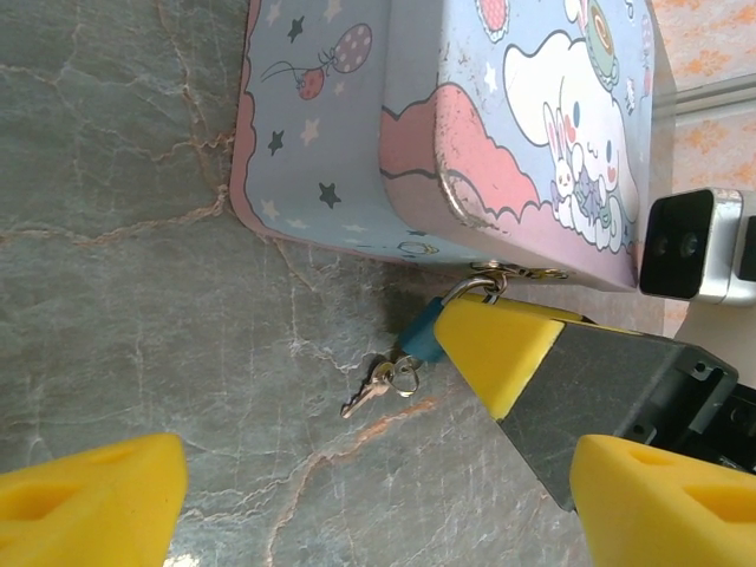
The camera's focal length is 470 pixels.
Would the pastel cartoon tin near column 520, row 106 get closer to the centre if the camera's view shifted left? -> No.
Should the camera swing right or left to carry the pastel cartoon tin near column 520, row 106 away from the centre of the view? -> Left.
